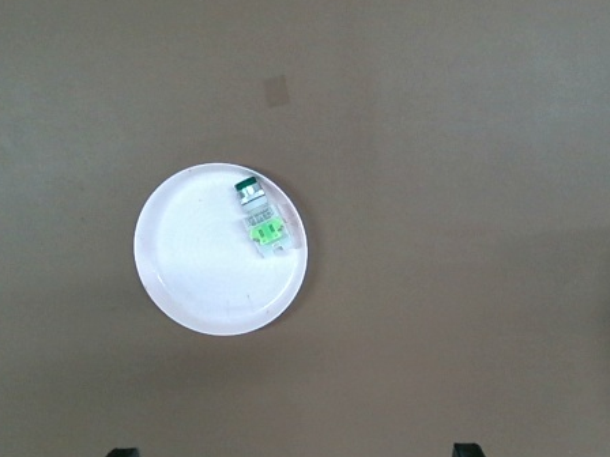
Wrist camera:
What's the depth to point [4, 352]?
61.2 cm
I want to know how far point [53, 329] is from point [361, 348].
34.8 cm
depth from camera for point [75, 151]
58.3 cm
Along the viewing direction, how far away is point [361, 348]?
57.8 cm
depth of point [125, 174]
58.1 cm
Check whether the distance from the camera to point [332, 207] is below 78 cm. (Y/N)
Y
